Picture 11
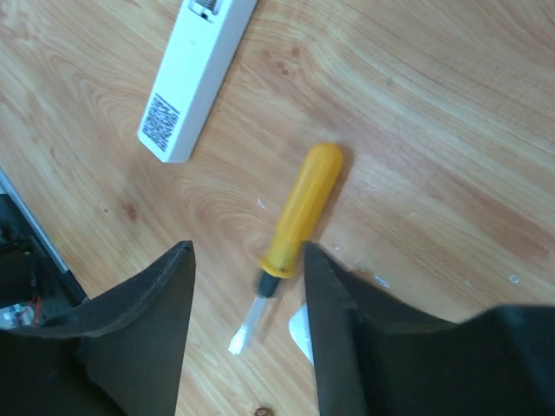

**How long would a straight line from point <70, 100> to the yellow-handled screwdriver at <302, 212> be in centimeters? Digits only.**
25.4

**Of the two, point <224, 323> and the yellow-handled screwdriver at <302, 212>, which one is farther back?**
point <224, 323>

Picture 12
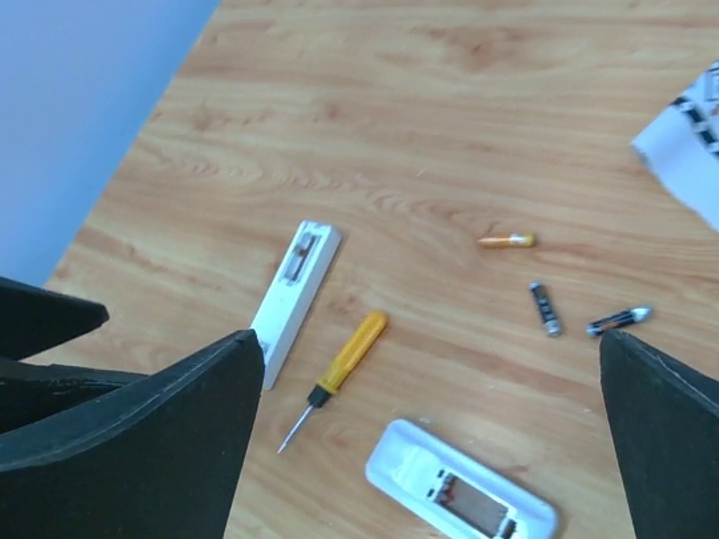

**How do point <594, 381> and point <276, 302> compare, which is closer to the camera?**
point <594, 381>

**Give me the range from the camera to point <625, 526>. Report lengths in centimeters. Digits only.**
31.8

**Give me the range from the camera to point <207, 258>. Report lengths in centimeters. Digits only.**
59.6

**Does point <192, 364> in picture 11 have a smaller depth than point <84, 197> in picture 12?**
yes

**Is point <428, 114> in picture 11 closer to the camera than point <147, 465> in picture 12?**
no

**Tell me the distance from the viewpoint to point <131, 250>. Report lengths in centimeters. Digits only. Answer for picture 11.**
29.4

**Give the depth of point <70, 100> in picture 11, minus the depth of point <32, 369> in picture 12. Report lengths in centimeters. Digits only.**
6.0

